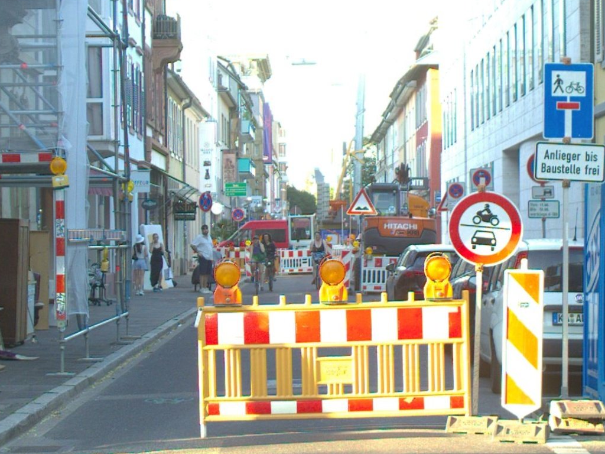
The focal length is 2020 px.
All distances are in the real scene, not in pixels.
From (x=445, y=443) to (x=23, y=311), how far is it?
13.2m

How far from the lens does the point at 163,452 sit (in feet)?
49.0

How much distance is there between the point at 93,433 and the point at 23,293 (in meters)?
11.0

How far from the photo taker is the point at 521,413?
17668mm

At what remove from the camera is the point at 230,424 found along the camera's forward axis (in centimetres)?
1631

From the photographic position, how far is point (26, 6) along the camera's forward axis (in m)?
24.8

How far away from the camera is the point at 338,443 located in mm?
15387

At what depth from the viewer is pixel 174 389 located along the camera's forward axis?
21300 mm

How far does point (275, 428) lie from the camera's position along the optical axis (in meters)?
16.3

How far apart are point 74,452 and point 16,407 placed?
8.39 feet

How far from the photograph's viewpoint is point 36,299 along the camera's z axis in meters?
27.7

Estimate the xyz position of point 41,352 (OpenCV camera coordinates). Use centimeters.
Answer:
(-343, 163, 2653)

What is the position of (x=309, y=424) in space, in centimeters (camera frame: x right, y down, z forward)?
(5, 161, 1661)

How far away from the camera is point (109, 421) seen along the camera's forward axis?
58.7 ft

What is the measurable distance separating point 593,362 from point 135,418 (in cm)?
454

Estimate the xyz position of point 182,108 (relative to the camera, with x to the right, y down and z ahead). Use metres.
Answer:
(-4.24, -4.18, 71.74)

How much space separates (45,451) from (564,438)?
401 cm
